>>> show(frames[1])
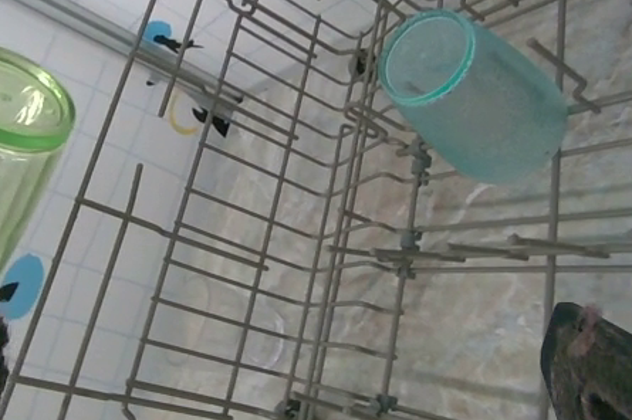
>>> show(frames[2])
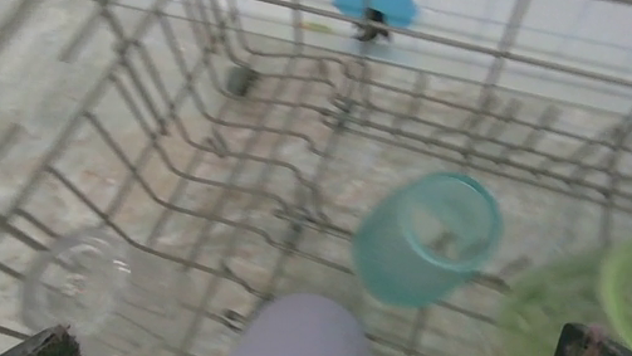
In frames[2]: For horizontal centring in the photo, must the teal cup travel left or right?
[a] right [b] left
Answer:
b
